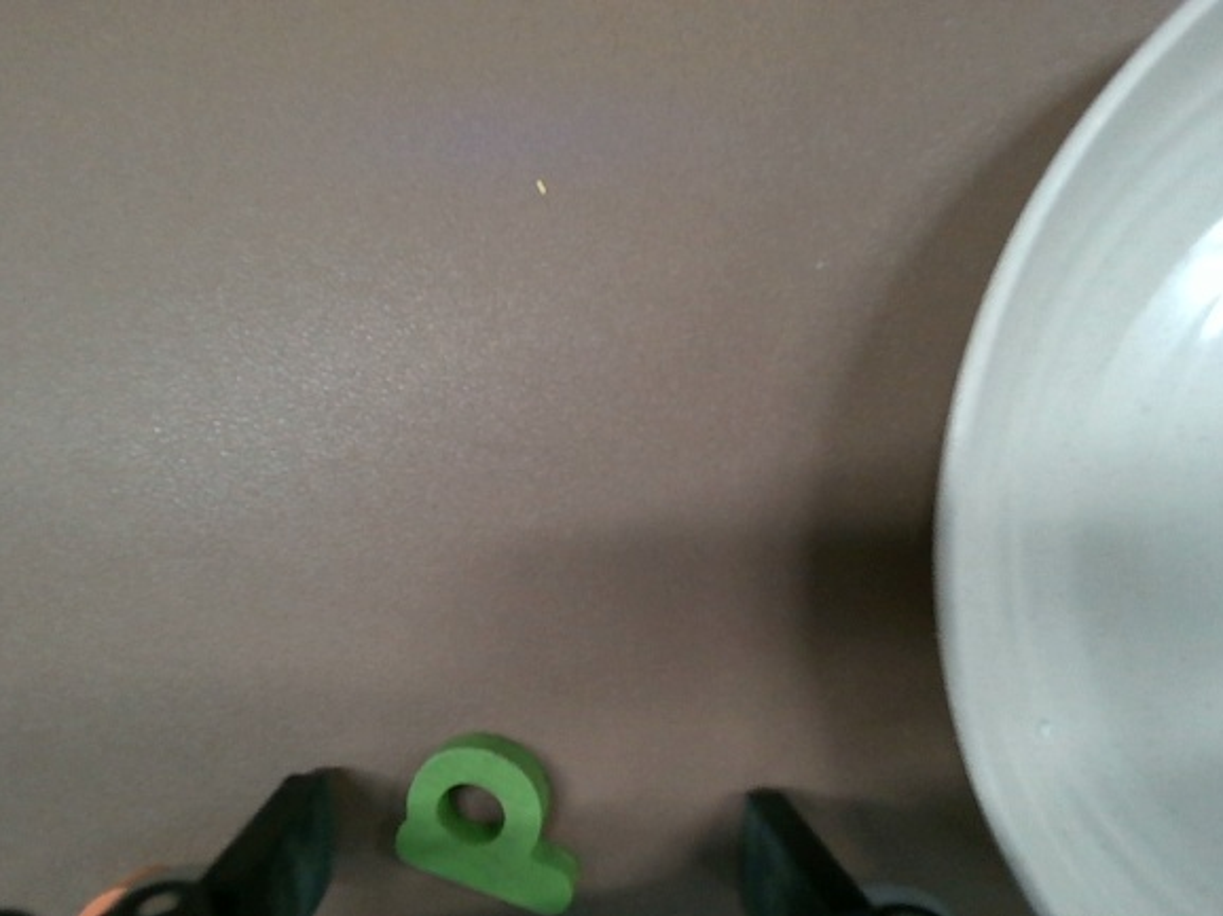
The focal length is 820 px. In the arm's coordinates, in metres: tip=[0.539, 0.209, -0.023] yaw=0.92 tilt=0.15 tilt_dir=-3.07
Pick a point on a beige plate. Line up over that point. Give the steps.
Beige plate: at (1122, 529)
Spot straight below the gripper: (543, 809)
Offset right in the picture: about 0.100 m
Offset up in the picture: about 0.056 m
Picture right, in the arm's axes = (cos(yaw), sin(yaw)) = (cos(0.92), sin(0.92)) = (0.606, 0.796)
Picture up, in the arm's axes = (-sin(yaw), cos(yaw)) = (-0.796, 0.606)
Move = offset right * picture right + offset up * picture up = 0.100 * (0.606, 0.796) + 0.056 * (-0.796, 0.606) = (0.016, 0.114) m
New position = tip + move = (0.539, 0.209) + (0.016, 0.114) = (0.555, 0.323) m
Length of the move = sqrt(0.016^2 + 0.114^2) = 0.115 m
Lined up before moving (within 0.02 m)? 0.115 >= 0.02, so no
